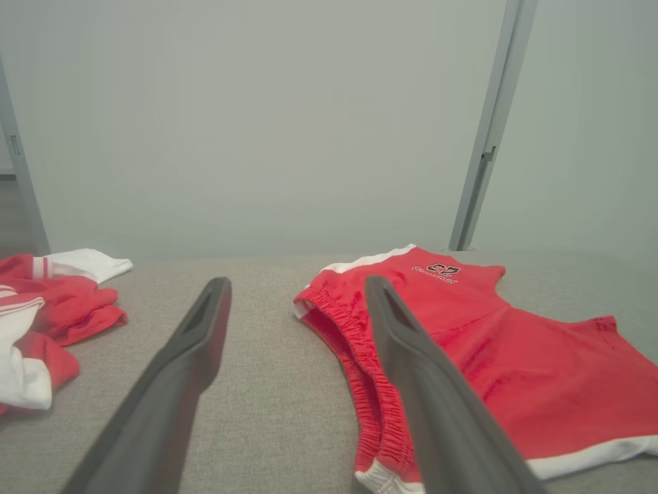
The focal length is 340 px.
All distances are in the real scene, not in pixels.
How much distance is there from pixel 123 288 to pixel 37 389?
171 millimetres

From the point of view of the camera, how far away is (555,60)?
755mm

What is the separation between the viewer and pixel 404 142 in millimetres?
750

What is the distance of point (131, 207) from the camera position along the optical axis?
2.171 feet

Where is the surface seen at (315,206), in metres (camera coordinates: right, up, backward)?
(-0.031, 0.089, -0.758)

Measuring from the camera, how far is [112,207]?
0.65 meters

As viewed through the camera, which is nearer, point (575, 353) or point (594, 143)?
point (575, 353)

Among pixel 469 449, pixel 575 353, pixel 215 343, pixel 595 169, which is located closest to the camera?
pixel 469 449

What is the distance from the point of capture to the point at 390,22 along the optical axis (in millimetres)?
650

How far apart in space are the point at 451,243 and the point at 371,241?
0.21m

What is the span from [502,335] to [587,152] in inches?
31.00

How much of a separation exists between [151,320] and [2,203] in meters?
2.17

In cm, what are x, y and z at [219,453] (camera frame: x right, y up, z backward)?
(-6.8, -12.8, -19.9)

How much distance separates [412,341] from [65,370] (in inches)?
10.79

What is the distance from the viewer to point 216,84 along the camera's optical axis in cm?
61.7

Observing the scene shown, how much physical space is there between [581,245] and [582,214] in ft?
0.30

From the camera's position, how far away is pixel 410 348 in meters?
0.08

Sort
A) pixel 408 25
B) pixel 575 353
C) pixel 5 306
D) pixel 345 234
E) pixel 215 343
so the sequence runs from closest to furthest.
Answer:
pixel 215 343
pixel 5 306
pixel 575 353
pixel 408 25
pixel 345 234

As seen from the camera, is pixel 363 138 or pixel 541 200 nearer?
pixel 363 138

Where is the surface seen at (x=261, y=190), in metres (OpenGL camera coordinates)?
(-0.143, 0.120, -0.715)

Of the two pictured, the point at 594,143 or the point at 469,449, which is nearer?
the point at 469,449

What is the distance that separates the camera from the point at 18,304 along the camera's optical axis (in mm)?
249

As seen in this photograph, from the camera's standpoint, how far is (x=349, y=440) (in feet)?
0.71
